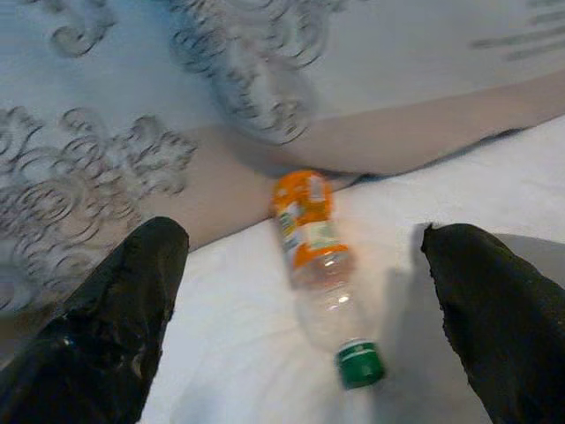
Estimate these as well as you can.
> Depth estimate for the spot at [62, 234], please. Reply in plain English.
0.26 m.
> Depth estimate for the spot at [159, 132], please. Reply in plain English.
0.29 m.
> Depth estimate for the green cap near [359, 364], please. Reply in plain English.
0.24 m.
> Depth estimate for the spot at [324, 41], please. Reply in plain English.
0.31 m.
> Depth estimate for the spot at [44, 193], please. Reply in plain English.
0.25 m.
